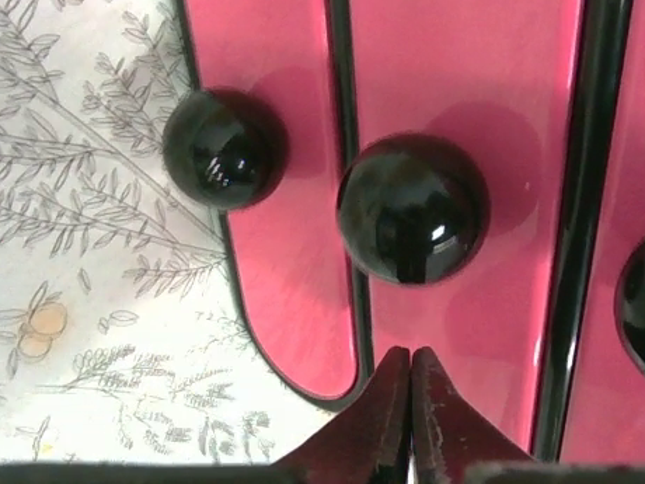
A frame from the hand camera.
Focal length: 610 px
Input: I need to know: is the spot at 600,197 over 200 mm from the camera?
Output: Nope
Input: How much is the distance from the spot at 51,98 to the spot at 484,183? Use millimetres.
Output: 109 mm
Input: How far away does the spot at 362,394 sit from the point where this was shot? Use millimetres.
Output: 105 mm
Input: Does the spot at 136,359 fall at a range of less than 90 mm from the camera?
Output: Nope
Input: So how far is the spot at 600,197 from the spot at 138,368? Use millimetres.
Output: 154 mm
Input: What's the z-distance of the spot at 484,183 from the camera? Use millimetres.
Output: 117 mm
